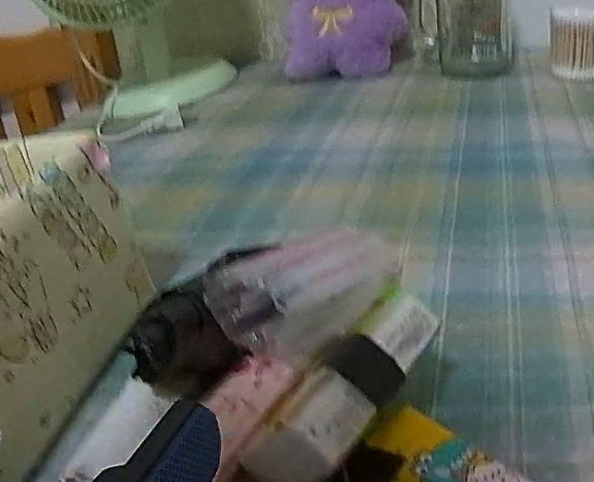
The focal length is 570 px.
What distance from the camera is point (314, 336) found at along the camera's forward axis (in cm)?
19.9

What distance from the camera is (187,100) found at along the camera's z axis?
634mm

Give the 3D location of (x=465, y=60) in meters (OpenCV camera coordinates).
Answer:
(0.165, -0.186, 0.542)

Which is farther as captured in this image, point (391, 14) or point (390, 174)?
point (391, 14)

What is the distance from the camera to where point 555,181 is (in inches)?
13.34

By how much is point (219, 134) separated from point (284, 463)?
397 mm

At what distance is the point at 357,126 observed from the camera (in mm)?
477

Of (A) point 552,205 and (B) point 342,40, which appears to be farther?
(B) point 342,40

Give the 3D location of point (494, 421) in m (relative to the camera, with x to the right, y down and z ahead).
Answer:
(0.072, 0.068, 0.196)

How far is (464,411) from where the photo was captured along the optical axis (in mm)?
205

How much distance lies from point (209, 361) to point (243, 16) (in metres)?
0.596

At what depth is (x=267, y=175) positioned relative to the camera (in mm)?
419

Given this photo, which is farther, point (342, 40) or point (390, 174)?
point (342, 40)

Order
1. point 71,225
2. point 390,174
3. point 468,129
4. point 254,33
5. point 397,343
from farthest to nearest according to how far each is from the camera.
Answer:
point 254,33, point 468,129, point 390,174, point 71,225, point 397,343

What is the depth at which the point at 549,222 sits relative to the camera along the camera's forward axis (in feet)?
0.987

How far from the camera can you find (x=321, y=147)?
44.9 centimetres

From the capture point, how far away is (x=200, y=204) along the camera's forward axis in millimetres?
399

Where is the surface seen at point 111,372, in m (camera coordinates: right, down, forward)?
(-0.094, 0.062, 0.266)

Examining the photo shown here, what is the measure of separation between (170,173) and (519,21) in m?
0.441

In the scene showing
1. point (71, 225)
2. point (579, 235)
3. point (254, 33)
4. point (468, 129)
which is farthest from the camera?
point (254, 33)

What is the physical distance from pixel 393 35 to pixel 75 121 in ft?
1.306

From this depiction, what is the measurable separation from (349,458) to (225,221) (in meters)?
0.227

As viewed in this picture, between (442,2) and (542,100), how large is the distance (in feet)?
0.505
